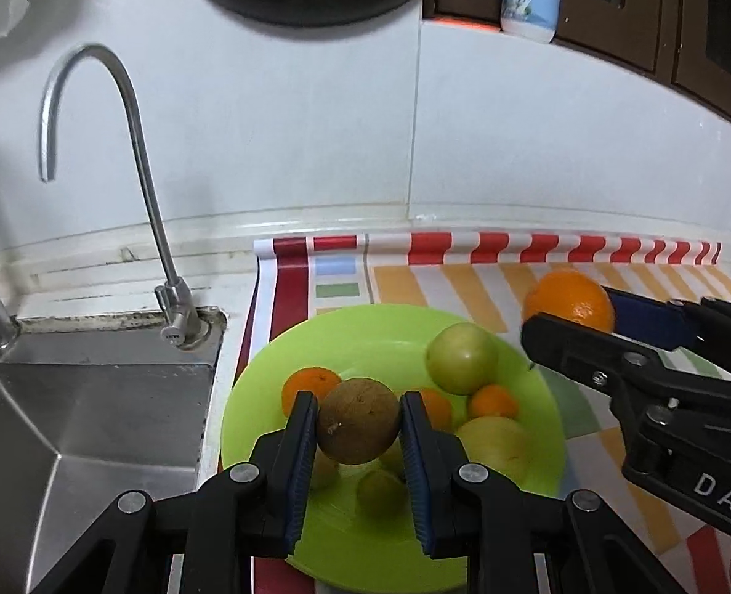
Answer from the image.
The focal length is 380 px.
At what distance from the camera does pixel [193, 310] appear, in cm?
31.4 cm or so.
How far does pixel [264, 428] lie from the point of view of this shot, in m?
I'd say 0.221 m.
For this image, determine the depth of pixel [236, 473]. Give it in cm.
Maybe 7.5 cm.
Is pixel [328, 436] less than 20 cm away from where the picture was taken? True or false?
True.
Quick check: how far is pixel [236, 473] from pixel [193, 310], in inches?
Best guess: 10.7 in.
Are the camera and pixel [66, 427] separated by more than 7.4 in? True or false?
True.
